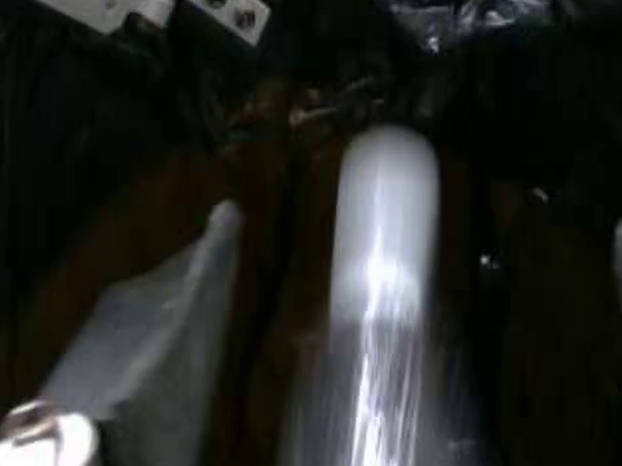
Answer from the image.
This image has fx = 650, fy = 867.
Looking at the spot at pixel (217, 69) and the spot at pixel (76, 1), the camera sits closer to the spot at pixel (76, 1).
The Euclidean distance from the spot at pixel (76, 1) to the spot at pixel (564, 99) measures 138 mm.
Measured from the camera, the spot at pixel (620, 118) is 188 mm away.
The z-distance from the camera to the spot at pixel (564, 99) is 193 mm.
